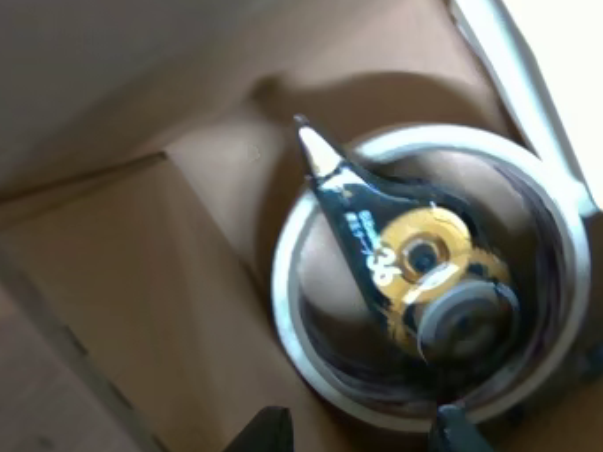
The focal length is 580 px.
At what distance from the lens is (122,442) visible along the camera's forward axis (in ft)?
0.648

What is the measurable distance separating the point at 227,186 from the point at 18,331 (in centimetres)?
8.1

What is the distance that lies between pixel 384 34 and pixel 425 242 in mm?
64

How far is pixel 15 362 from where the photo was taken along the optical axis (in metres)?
0.191

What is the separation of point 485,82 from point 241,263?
0.311 ft

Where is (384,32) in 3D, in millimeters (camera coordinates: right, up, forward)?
(25, 57, 169)

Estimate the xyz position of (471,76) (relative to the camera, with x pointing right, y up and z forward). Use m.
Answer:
(0.052, 0.046, 0.173)

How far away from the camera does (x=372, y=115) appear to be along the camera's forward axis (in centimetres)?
17.5

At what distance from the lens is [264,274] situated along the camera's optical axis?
18.6 centimetres

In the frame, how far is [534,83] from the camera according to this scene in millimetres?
158

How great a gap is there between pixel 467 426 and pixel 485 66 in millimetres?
122

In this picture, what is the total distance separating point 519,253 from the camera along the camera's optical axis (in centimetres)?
17.3

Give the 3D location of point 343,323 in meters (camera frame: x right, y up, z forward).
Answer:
(0.014, -0.031, 0.182)

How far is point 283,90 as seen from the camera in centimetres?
17.3

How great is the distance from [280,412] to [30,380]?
0.438 feet

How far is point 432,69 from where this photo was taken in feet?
0.566

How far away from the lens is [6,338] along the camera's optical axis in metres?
0.189
